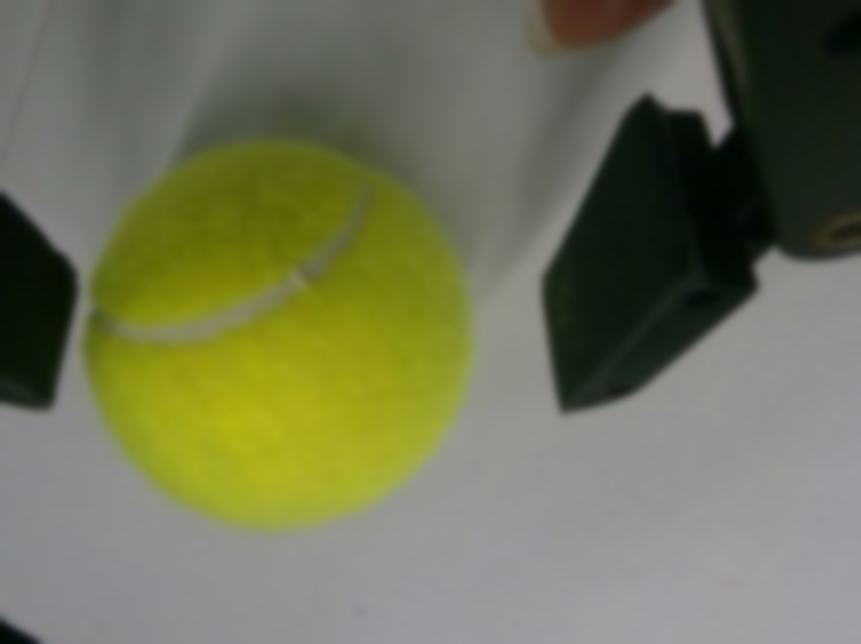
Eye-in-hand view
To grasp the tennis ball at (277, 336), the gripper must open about 59 mm.
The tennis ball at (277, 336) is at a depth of 77 mm.
